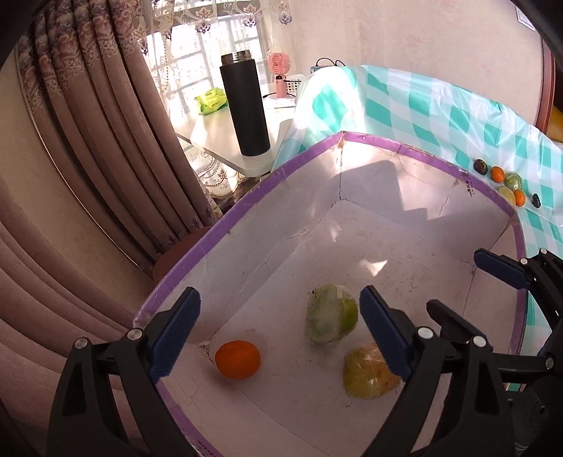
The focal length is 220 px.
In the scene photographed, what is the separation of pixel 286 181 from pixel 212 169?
1031 mm

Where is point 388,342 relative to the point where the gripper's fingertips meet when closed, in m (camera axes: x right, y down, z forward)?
(0.045, 0.012, -0.057)

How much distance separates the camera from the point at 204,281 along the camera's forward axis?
0.609 ft

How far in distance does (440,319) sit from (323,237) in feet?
0.654

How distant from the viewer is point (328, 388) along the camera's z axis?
0.175 m

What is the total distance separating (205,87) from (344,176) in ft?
3.511

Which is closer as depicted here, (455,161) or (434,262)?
(434,262)

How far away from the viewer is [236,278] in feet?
0.734

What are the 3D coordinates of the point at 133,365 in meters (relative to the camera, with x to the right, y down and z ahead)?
(-0.050, 0.045, 0.050)

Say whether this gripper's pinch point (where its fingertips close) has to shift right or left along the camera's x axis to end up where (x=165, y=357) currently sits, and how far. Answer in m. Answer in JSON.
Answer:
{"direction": "left", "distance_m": 0.046}

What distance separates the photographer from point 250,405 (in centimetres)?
17.1

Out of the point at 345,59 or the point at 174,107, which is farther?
the point at 174,107

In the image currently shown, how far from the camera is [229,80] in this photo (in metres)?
0.307

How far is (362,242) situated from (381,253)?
0.031m

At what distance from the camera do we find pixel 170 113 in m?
0.877

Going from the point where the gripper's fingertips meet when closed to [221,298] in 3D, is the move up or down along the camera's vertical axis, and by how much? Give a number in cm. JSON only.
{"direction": "down", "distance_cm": 3.6}

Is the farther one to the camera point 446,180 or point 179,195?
point 179,195

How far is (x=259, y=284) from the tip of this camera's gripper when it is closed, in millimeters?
134

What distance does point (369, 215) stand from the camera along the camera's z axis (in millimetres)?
300

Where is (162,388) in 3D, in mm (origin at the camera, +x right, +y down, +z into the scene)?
(-80, 107, 101)

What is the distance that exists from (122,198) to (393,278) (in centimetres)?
70.4

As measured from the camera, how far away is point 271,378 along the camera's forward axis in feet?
0.627

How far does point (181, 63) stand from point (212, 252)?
1.108 meters

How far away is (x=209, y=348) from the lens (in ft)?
0.717

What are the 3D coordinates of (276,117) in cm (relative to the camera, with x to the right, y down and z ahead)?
(-1.3, -32.2, 55.9)

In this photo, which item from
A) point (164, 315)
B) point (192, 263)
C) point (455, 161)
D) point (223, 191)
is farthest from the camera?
point (223, 191)

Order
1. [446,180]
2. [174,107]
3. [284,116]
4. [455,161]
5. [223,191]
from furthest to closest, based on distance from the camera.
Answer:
[223,191]
[174,107]
[284,116]
[455,161]
[446,180]
